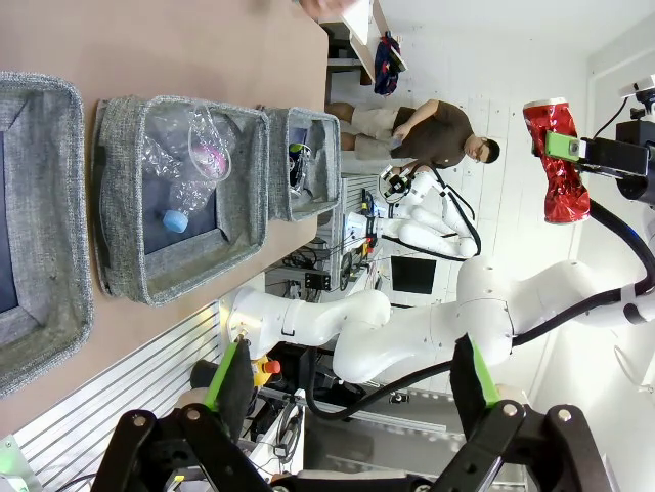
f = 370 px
the point at [297, 229] vs the point at [19, 183] closest	point at [19, 183]
the point at [303, 275] vs the point at [395, 177] closest	point at [395, 177]
the point at [38, 363] vs the point at [535, 367] closest	point at [38, 363]
